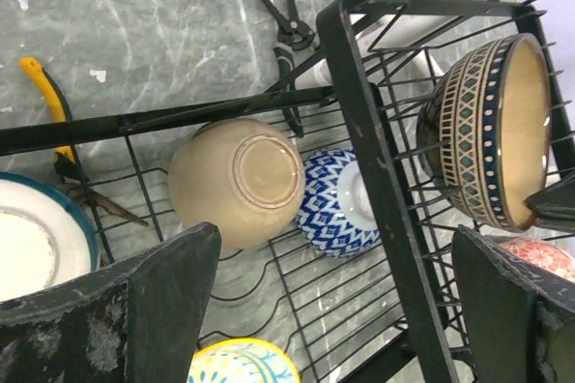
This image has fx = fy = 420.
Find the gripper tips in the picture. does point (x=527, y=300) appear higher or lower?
Lower.
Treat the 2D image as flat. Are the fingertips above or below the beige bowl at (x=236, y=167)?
Below.
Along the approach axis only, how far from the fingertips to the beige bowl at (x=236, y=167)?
Roughly 12.2cm.
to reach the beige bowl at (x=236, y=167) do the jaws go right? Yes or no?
no
